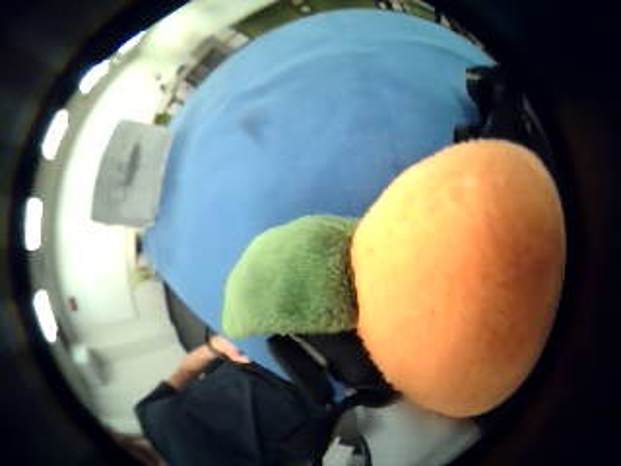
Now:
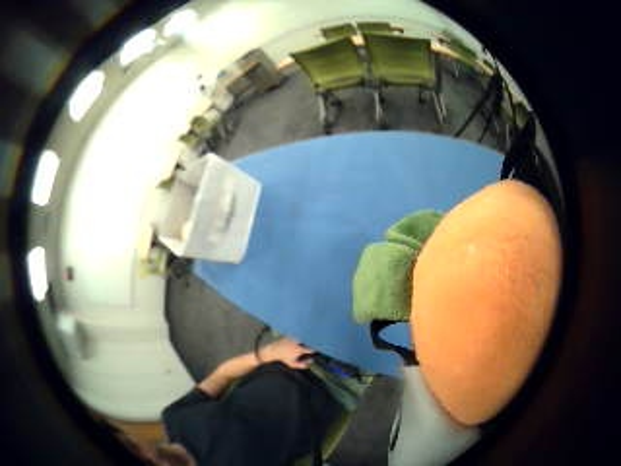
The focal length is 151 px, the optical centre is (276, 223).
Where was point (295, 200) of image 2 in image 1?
[185, 124]
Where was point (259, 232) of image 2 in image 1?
[162, 178]
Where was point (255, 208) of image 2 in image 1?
[163, 157]
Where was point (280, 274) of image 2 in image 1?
[168, 217]
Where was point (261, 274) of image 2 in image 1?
[161, 226]
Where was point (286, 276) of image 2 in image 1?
[171, 216]
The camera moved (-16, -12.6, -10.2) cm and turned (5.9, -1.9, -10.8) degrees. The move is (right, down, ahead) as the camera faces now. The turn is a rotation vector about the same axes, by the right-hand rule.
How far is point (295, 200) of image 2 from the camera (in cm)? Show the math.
Match in image 1: (185, 124)
Lens distortion: too large to triangulate
Depth ≈ 32.9 cm
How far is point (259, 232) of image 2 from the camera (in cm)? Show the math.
Match in image 1: (162, 178)
Lens distortion: too large to triangulate
Depth ≈ 37.1 cm
